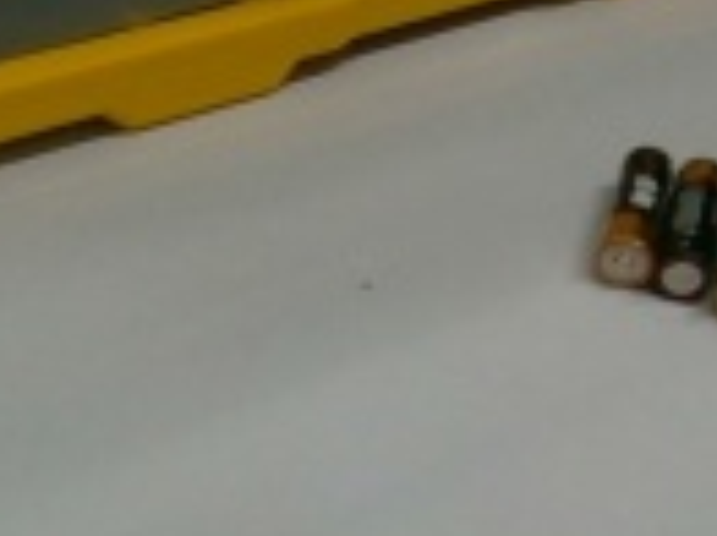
Query: How far does the point at (x=216, y=396) sit from the point at (x=13, y=478)?
(A) 4.6 centimeters (B) 2.9 centimeters
Result: A
Query: Roughly how far is the point at (x=51, y=128) from the point at (x=407, y=516) in the actual scene?
(A) 18.2 centimeters (B) 12.3 centimeters (C) 8.4 centimeters
Result: A
Query: What is the distance between the camera and the point at (x=161, y=210)?
(A) 49.2 centimeters (B) 31.7 centimeters
Result: B
Query: From this vantage point, how far off is the point at (x=429, y=155)?
(A) 19.1 centimeters (B) 61.8 centimeters (C) 34.3 centimeters
Result: C
Query: Looking at this photo, what's the depth of the point at (x=13, y=478)?
(A) 23.5 centimeters (B) 9.0 centimeters (C) 14.6 centimeters
Result: A
Query: What is the depth value of the point at (x=51, y=128)?
(A) 35.2 centimeters (B) 80.8 centimeters (C) 53.4 centimeters (D) 23.3 centimeters
Result: A
Query: i need the depth for the point at (x=216, y=396)
(A) 25.6 centimeters (B) 17.6 centimeters (C) 12.1 centimeters
Result: A
Query: From the camera, how far is the point at (x=566, y=172)?
(A) 33.7 centimeters (B) 50.5 centimeters
Result: A
